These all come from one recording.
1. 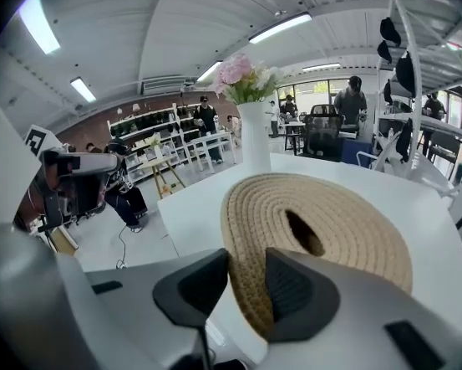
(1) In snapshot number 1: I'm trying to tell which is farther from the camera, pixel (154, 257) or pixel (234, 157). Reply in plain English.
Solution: Pixel (234, 157) is further away.
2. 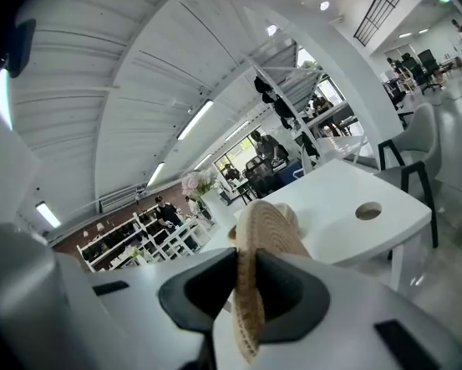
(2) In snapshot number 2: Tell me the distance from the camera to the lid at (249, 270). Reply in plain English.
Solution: Close to 92 mm.
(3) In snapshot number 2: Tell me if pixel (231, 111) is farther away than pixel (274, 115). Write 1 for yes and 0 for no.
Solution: 0
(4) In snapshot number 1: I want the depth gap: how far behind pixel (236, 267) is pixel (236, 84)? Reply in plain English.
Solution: Roughly 172 mm.
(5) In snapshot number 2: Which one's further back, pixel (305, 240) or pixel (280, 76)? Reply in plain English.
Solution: Looks like pixel (280, 76).
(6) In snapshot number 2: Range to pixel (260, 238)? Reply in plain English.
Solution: Estimated at 114 mm.
